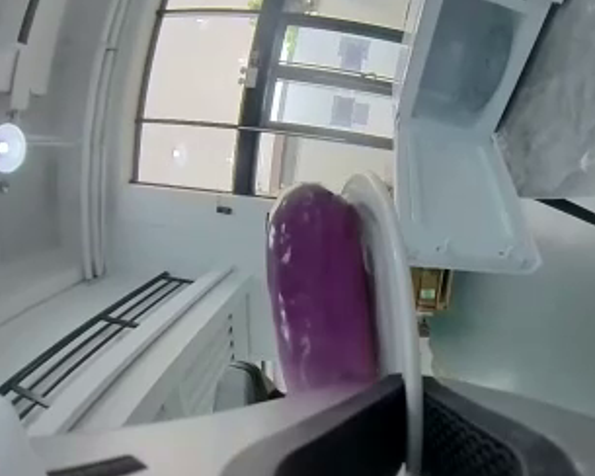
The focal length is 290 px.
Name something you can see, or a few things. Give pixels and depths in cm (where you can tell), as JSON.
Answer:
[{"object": "eggplant", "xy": [317, 285], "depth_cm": 12.4}, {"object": "plate", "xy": [395, 301]}]

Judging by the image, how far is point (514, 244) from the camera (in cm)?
38.7

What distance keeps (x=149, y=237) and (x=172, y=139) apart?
1.409 metres

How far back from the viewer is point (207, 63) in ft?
13.108

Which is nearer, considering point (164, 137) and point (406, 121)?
point (406, 121)

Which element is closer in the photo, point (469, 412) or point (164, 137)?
point (469, 412)

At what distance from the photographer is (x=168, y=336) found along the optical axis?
2.782 metres

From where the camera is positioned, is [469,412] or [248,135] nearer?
[469,412]

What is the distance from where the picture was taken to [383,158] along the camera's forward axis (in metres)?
3.878

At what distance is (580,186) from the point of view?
285 millimetres

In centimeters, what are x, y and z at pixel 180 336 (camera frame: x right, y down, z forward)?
(-111.4, 88.2, 280.9)

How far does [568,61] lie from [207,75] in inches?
178.72

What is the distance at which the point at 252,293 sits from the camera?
443.3cm

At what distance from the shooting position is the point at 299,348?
12.7cm

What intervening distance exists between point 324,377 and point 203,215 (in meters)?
4.428

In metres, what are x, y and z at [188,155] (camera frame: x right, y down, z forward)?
(-1.583, -1.143, 4.352)

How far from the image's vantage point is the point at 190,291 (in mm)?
3556

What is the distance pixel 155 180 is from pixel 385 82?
11.648 ft
